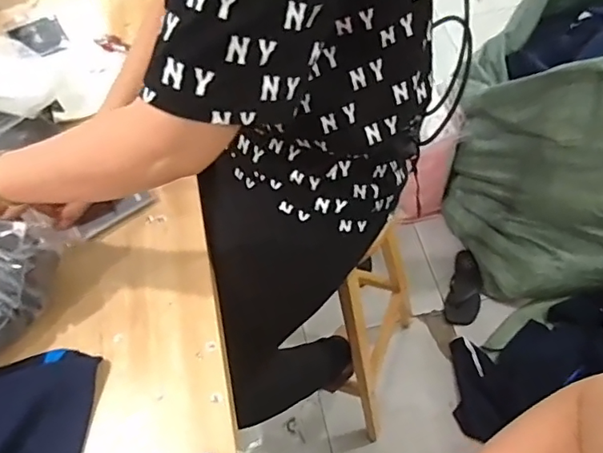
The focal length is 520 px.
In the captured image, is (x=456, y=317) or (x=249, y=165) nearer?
(x=249, y=165)

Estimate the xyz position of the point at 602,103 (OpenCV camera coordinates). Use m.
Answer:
(0.594, -0.238, 1.023)

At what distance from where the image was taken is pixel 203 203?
0.695 metres

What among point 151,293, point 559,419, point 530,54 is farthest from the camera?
point 530,54

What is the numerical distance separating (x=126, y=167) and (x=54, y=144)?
4.48 inches

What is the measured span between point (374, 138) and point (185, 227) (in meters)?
0.264

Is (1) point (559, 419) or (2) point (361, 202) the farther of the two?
(2) point (361, 202)

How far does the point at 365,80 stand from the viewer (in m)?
0.550

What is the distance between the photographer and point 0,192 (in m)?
0.521

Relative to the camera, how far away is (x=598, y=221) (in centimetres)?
121.3

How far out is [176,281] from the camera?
0.632 meters

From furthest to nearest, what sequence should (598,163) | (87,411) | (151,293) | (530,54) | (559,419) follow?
(530,54) > (598,163) > (151,293) > (87,411) > (559,419)

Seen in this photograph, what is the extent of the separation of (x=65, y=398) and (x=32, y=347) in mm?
78

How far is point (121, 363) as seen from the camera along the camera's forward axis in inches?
22.84

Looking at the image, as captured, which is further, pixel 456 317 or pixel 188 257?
pixel 456 317

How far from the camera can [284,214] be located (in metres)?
0.643

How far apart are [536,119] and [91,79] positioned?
0.885 metres

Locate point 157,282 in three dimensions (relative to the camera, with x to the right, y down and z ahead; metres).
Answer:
(-0.169, 0.070, 0.635)

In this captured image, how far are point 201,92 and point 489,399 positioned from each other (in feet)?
3.607

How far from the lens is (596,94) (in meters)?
1.014

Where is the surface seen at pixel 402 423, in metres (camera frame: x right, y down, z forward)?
(0.249, 0.485, 1.222)

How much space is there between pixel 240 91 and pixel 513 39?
1183 mm

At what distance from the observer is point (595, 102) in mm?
1026
